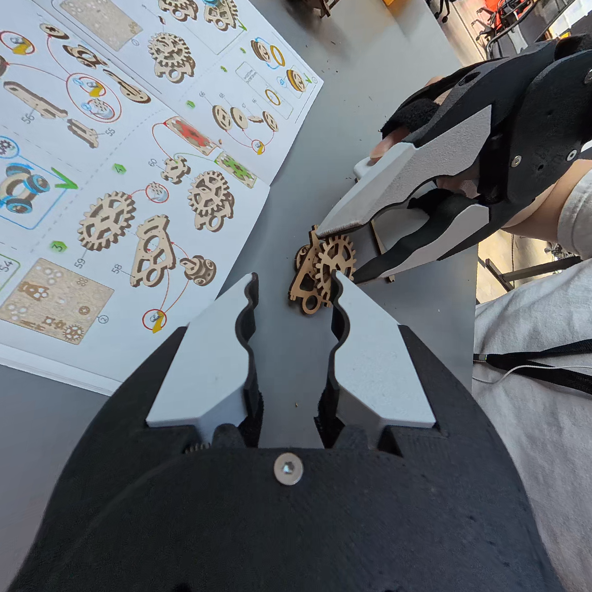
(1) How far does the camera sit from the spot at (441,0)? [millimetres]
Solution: 3006 mm.
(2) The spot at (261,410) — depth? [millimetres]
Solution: 141 mm.
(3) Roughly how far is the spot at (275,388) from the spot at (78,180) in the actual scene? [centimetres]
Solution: 14 cm.
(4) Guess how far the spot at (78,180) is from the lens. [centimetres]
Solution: 11 cm.
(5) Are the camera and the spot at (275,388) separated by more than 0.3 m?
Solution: Nope.
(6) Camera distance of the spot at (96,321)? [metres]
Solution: 0.11 m.
